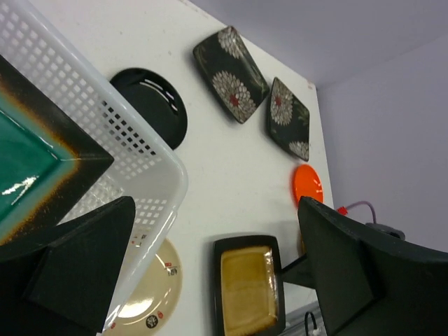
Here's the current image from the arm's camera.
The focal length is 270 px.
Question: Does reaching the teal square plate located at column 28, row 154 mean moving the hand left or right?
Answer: Left

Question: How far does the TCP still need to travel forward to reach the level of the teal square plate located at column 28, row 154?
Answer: About 5 in

